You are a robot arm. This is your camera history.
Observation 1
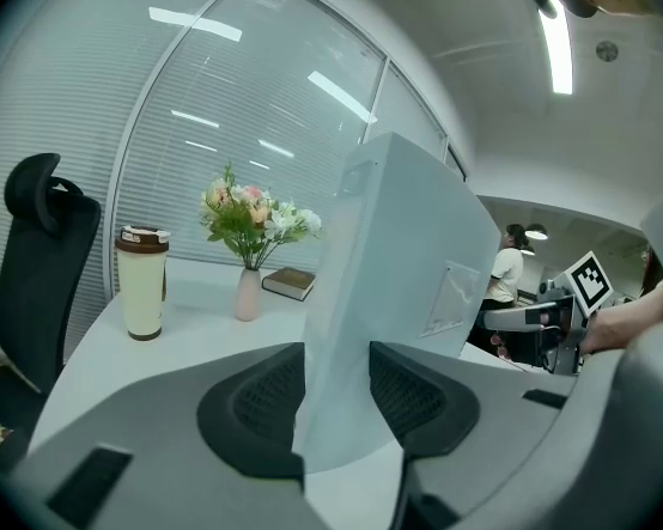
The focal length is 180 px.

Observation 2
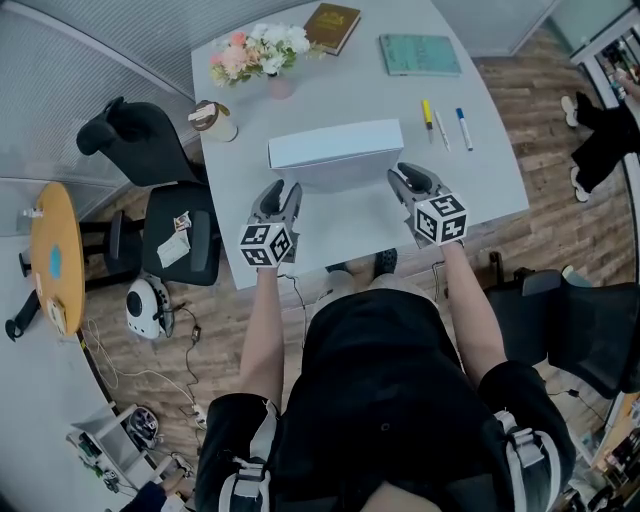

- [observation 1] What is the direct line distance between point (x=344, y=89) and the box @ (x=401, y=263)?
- ~49.6 inches.
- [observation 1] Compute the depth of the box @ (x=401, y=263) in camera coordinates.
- ~4.1 inches.
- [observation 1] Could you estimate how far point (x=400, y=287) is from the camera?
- ~4.2 inches.
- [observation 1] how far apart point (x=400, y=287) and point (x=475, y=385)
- ~2.6 inches.
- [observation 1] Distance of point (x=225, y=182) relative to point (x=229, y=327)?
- ~12.1 inches.
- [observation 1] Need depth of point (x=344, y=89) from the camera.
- ~31.8 inches.
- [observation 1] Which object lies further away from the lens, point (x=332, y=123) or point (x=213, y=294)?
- Point (x=332, y=123).
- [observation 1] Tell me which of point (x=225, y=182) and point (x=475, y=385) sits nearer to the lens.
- Point (x=475, y=385).
